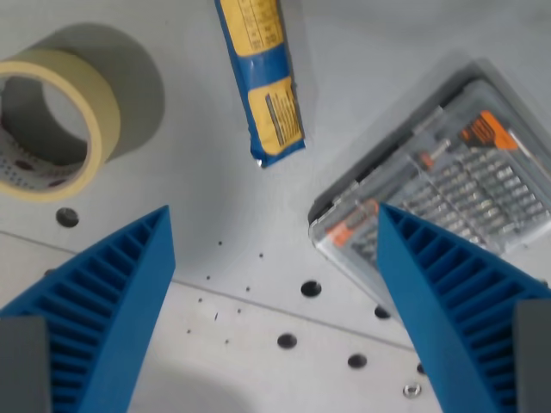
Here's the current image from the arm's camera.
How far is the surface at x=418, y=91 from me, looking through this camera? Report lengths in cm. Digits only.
38.0

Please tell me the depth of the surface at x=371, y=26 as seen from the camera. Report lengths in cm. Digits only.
36.1

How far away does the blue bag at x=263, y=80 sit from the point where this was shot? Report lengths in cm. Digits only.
34.8

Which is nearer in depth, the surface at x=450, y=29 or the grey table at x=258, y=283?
surface at x=450, y=29

